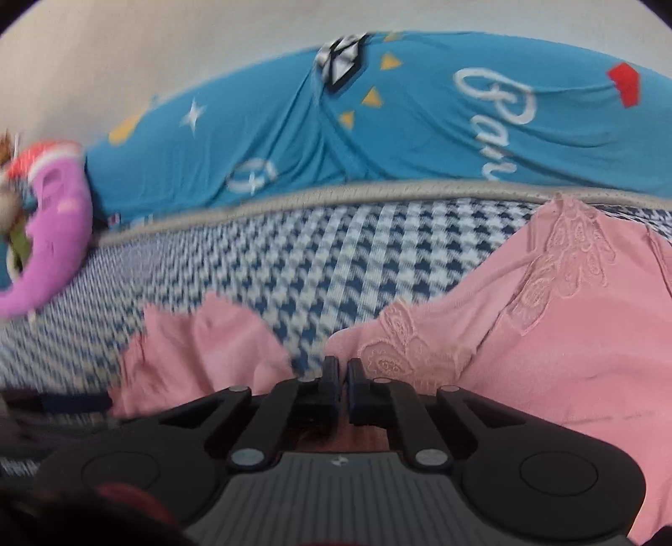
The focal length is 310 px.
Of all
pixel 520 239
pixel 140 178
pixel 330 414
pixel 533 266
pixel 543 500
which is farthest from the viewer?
pixel 140 178

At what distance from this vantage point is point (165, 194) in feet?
1.268

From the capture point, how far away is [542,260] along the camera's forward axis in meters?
0.186

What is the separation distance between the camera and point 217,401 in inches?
3.05

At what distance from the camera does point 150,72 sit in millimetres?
348

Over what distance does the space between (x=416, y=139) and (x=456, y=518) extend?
304mm

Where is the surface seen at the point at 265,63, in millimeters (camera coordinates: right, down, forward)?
(-85, -265, 285)

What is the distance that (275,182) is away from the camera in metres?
0.335

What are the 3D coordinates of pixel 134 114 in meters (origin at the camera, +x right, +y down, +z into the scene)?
(-0.370, -0.321, 0.406)

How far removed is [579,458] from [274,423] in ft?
0.230

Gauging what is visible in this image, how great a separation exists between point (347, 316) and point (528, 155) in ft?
0.781

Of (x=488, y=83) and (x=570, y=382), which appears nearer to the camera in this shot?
(x=570, y=382)

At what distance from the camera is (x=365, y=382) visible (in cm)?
10.2

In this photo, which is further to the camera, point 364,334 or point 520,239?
point 520,239

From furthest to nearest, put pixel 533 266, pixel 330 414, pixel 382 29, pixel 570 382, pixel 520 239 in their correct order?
pixel 382 29 → pixel 520 239 → pixel 533 266 → pixel 570 382 → pixel 330 414

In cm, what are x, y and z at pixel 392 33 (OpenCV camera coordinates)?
(5.7, -27.2, 24.3)

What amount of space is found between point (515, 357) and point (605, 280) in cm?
10.4

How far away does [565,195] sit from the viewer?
0.236 metres

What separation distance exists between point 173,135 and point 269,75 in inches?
6.18

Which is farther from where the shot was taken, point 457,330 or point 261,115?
point 261,115

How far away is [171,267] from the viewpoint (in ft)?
0.999

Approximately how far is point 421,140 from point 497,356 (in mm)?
219

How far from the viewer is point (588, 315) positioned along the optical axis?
149mm
